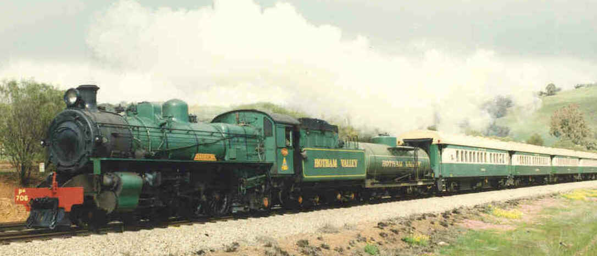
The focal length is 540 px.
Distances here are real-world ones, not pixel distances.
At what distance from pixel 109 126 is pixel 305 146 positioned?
7.72m

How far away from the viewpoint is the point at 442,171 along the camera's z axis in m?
29.0

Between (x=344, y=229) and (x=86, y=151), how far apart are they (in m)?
6.84

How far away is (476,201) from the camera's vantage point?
24.4 metres

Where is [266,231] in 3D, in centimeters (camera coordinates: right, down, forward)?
(-79, 253, 1338)

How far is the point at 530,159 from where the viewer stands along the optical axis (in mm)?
44906

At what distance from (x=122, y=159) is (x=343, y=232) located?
5.81 meters

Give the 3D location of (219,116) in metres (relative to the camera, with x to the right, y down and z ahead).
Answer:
(-2.74, -0.41, 18.88)

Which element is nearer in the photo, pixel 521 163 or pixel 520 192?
pixel 520 192

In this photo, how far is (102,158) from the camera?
1295cm

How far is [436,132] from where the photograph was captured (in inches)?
1163

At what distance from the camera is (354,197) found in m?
23.4

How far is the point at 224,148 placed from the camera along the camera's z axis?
16703 mm

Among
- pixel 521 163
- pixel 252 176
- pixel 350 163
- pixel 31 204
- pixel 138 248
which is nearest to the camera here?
pixel 138 248

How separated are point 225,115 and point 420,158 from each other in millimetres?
12689

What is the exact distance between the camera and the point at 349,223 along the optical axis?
15367mm

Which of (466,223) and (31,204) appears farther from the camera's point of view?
(466,223)

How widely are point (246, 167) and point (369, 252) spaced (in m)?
5.75

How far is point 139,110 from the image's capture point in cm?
1531

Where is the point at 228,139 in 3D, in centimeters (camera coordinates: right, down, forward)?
(-215, 35, 1683)

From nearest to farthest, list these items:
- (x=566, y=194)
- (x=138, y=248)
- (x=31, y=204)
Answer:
(x=138, y=248)
(x=31, y=204)
(x=566, y=194)

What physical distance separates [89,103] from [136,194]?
9.36 feet

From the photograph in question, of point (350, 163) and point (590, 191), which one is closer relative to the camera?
point (350, 163)
